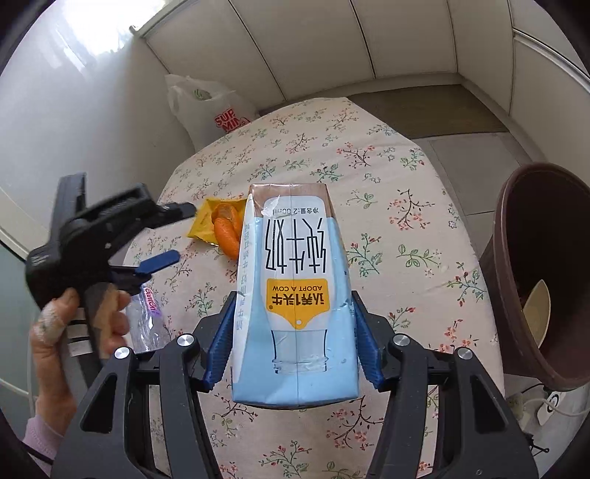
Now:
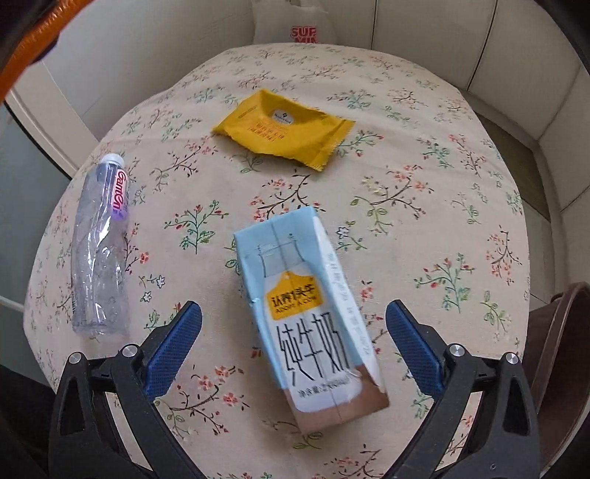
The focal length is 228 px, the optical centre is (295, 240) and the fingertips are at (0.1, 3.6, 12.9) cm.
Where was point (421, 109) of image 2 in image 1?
[311, 144]
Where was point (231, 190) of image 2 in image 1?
[213, 272]
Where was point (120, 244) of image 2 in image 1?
[163, 331]
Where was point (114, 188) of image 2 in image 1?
[147, 299]
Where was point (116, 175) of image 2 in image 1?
[144, 291]
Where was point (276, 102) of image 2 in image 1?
[217, 205]
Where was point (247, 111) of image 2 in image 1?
[204, 217]
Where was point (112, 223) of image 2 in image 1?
[153, 320]
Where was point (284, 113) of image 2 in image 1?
[224, 209]
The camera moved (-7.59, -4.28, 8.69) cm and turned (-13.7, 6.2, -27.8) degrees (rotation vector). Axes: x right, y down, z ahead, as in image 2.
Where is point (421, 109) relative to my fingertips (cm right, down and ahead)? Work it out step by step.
Match in image 1: (311, 144)
Lens distortion: too large to triangulate
Estimated depth ≈ 21.5 cm
Right of the camera ≈ 15.5 cm
Down from the camera ≈ -16.2 cm
Offset = (right, down, depth) − fingertips = (15.5, -16.2, 21.5) − (0.1, 3.6, 12.9) = (15.4, -19.8, 8.6) cm
Would the fingertips close on that exact spot? no
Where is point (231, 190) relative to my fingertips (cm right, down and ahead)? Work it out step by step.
Match in image 1: (213, 272)
Lens distortion: too large to triangulate
Estimated depth ≈ 18.0 cm
Right of the camera ≈ -5.3 cm
Down from the camera ≈ -4.1 cm
Offset = (right, down, depth) − fingertips = (-5.3, -4.1, 18.0) − (0.1, 3.6, 12.9) = (-5.4, -7.7, 5.1) cm
Would the fingertips close on that exact spot? no
